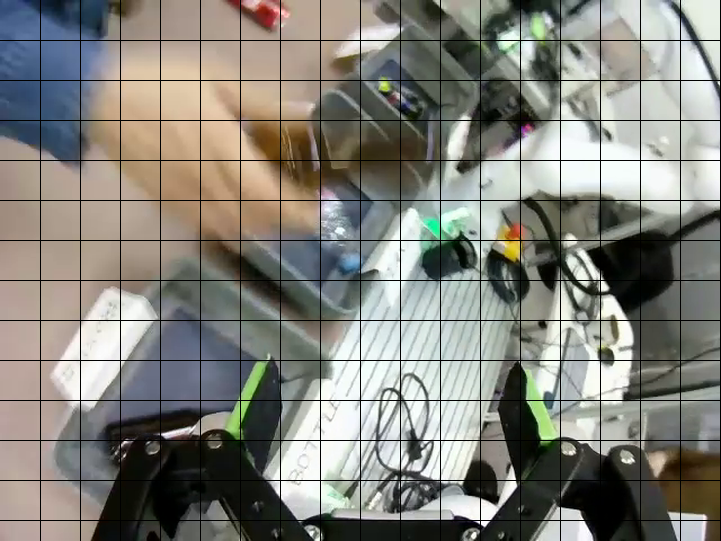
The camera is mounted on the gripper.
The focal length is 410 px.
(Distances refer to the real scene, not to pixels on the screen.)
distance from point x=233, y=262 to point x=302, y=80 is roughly 36.6 centimeters
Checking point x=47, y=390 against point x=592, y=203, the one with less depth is point x=47, y=390.
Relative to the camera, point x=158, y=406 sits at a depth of 43.0 centimeters.
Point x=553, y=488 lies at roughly 8.1 centimeters from the camera.
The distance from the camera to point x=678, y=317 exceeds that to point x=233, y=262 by 219.3 centimeters.
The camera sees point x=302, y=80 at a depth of 67.3 centimeters.
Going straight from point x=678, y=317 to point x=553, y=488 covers 375.7 centimeters.
